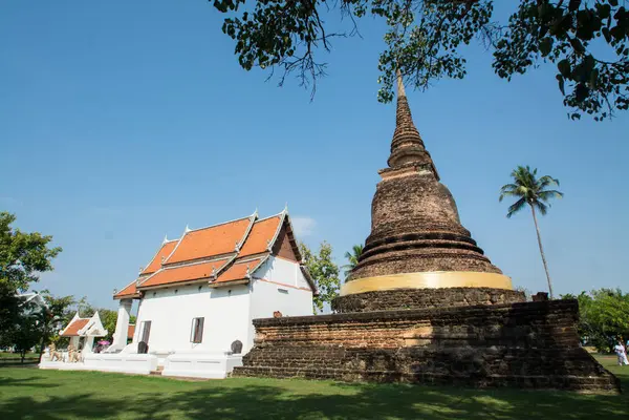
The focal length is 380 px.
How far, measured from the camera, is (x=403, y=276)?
35.1 ft

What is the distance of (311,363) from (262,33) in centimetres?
829

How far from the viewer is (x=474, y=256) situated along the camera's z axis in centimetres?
1145

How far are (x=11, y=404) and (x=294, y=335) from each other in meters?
6.77

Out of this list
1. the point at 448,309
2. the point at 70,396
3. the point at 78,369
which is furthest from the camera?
the point at 78,369

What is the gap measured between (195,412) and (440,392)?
14.5 feet

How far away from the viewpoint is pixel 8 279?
69.0ft

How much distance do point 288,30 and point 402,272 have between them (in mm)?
7757

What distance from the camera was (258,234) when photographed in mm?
19531

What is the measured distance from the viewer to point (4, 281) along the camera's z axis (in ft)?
65.3

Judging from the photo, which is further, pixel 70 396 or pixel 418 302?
pixel 418 302

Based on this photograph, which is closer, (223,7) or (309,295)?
(223,7)

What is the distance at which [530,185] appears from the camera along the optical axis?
101 ft

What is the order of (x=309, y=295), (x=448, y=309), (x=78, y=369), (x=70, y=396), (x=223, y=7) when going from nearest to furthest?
(x=223, y=7), (x=70, y=396), (x=448, y=309), (x=78, y=369), (x=309, y=295)

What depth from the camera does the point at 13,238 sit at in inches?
841

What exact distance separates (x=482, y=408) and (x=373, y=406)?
156 cm

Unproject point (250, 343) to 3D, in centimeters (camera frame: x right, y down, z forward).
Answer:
(-266, 552, 1560)

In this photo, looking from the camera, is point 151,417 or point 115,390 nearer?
point 151,417

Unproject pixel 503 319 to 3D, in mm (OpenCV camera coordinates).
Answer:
(4137, 2395, 8266)

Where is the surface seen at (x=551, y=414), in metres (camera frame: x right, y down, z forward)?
(3.11, 2.67, 4.95)

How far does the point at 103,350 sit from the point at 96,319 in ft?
16.4

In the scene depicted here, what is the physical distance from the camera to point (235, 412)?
17.9 ft

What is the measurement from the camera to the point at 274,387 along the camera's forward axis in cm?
819
